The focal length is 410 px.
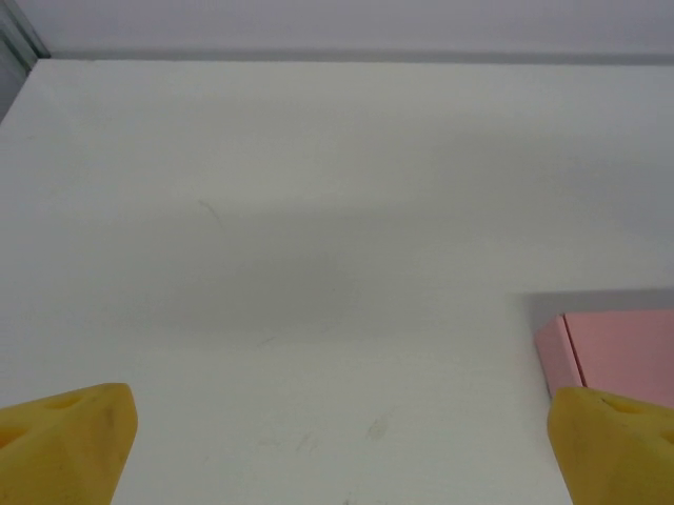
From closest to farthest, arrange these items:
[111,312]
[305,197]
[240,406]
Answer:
[240,406] → [111,312] → [305,197]

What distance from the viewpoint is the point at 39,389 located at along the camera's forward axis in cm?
28.9

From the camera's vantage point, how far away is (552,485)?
258 mm

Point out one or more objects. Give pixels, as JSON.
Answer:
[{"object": "paper box", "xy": [621, 351]}]

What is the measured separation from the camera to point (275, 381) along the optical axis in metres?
0.292

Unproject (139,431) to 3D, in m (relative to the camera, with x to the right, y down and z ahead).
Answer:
(-0.131, 0.121, 0.276)

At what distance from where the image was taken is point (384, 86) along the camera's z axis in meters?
0.441

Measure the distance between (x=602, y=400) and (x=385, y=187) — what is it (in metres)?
0.304

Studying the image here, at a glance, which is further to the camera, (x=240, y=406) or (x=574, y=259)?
(x=574, y=259)

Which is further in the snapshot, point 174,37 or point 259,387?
point 174,37

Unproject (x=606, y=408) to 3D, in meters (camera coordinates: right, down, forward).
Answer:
(0.053, 0.030, 0.080)

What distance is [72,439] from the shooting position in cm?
7.6

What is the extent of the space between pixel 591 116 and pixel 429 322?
0.951ft

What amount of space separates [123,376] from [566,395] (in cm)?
29.3

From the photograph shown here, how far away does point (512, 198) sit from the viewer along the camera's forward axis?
368 millimetres

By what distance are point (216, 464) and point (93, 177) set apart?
0.923ft

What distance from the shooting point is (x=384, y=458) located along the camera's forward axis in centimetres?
26.7

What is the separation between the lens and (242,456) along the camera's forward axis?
0.881 feet
